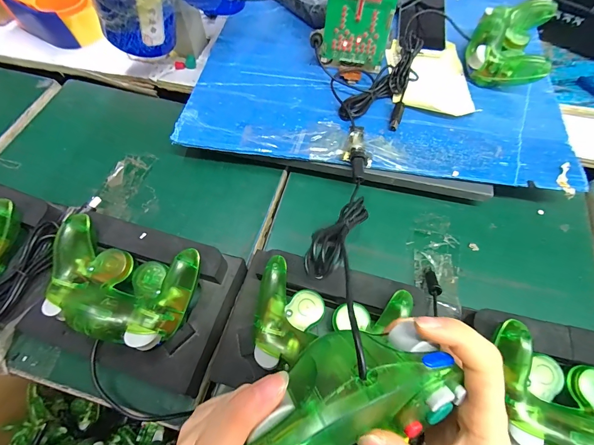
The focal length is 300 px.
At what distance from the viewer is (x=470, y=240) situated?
0.365 m

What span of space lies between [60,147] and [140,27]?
0.654 feet

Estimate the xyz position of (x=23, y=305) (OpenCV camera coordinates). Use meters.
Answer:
(-0.282, 0.087, 0.310)

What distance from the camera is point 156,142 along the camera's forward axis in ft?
1.435

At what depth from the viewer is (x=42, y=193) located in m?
0.423

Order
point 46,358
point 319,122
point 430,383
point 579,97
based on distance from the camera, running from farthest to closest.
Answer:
point 579,97 > point 319,122 > point 46,358 > point 430,383

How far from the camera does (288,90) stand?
0.438 m

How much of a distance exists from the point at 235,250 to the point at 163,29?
1.048 feet

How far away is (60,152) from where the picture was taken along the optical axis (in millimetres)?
433

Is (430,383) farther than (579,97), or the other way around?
(579,97)

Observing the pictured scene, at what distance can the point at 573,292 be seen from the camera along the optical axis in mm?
331

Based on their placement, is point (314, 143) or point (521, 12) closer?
point (314, 143)

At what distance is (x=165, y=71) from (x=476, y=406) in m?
0.585

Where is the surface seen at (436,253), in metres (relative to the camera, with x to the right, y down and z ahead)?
(0.172, 0.039, 0.357)

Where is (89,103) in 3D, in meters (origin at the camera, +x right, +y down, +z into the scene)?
(-0.313, -0.179, 0.467)

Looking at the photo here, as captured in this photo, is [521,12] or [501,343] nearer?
[501,343]

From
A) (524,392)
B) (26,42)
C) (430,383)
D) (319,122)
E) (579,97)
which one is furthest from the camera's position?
(26,42)

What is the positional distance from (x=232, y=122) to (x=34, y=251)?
0.268m

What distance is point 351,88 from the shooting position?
44.4cm

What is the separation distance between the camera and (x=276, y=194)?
401 mm

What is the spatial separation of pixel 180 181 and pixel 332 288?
10.20 inches

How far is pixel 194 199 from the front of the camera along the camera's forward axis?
1.303 ft

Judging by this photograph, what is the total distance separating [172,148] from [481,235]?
0.434 m
